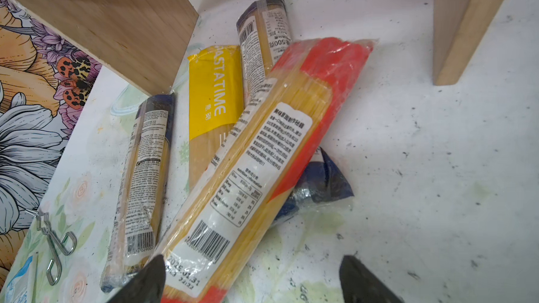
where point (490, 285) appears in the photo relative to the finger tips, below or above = below
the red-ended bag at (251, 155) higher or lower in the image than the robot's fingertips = higher
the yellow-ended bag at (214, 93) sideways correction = left 4.8 centimeters
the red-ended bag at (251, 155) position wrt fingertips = right 0.0 centimeters, up 1.7 centimeters, forward 7.4 centimeters
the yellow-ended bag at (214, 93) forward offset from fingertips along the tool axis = 20.4 centimeters
